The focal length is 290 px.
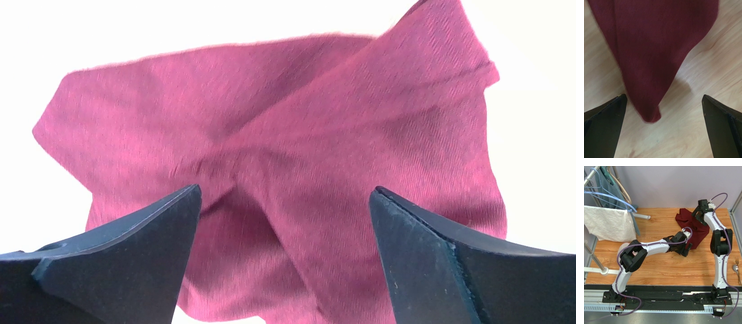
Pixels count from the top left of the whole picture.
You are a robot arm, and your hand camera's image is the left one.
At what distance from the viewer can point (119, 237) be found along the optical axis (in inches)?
3.34

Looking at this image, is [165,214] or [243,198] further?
[243,198]

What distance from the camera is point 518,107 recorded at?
16.2 cm

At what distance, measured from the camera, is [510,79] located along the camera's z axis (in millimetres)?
162

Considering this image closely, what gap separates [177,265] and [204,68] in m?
0.129

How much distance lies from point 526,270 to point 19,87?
32.6cm

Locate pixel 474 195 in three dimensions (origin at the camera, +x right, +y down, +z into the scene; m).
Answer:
(0.111, 0.020, 0.168)

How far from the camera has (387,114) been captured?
0.172 m

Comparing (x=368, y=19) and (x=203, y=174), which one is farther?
(x=203, y=174)

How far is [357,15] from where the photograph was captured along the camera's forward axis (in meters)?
0.173

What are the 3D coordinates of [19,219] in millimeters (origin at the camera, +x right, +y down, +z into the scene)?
(-259, 56, 280)

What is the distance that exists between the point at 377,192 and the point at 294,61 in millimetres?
98

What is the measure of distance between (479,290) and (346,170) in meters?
0.120

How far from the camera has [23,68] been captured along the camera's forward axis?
22.6cm

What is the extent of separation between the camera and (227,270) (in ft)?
0.680

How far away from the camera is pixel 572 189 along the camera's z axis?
164 millimetres

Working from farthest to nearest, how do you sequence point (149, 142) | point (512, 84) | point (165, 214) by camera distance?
point (149, 142), point (512, 84), point (165, 214)
